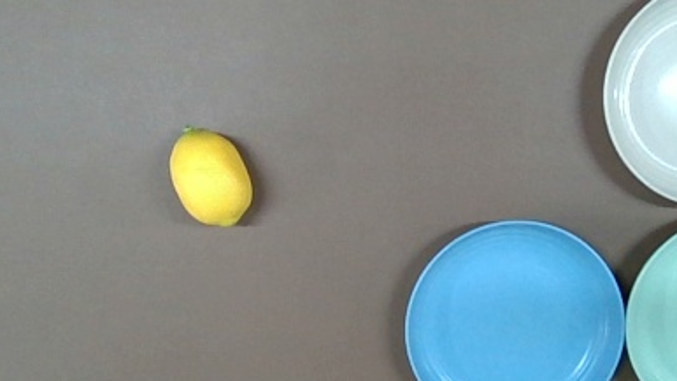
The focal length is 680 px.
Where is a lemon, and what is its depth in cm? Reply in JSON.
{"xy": [211, 176], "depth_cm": 55.3}
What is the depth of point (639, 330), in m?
0.617
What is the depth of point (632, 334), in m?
0.613
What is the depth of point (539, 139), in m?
0.616
